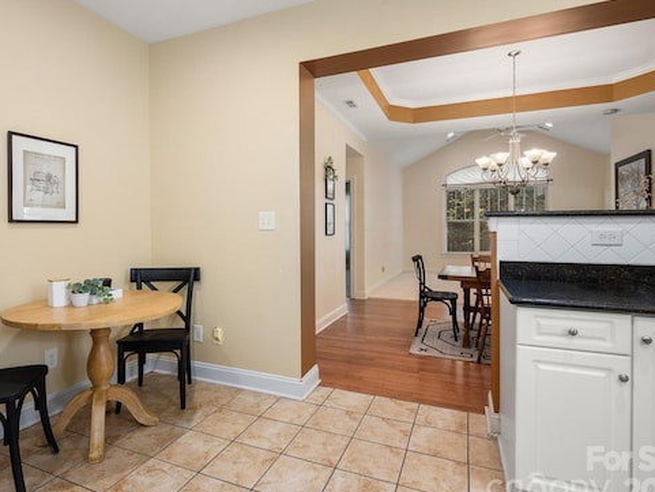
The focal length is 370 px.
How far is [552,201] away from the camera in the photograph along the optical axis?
8.73 metres

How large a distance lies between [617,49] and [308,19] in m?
3.25

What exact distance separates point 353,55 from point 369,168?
4106 millimetres

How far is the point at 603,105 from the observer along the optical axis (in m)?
4.87

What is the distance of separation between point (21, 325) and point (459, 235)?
9113 mm

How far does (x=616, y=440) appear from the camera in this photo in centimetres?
152

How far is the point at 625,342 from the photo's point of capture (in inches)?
59.2

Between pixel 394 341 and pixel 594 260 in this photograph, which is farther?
pixel 394 341

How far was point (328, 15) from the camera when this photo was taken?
2.41 m

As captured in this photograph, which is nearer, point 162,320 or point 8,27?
point 8,27

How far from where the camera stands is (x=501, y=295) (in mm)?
2127

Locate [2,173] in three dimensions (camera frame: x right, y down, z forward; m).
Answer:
(-1.82, -0.40, 1.90)

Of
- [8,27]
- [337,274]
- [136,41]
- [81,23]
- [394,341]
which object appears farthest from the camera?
[337,274]

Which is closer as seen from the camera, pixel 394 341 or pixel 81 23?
pixel 81 23

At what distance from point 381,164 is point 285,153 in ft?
17.0

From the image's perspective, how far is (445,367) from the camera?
328 cm

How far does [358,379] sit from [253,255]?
4.20ft

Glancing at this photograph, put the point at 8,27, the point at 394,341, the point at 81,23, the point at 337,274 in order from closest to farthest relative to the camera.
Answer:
the point at 8,27, the point at 81,23, the point at 394,341, the point at 337,274

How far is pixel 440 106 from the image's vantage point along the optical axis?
5.31 m

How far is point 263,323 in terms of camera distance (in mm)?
2684

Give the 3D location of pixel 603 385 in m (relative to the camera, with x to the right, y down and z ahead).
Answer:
(1.02, 0.52, 1.52)

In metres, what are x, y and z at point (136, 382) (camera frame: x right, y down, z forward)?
(-1.48, 1.05, 2.77)

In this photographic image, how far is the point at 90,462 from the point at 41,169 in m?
1.68
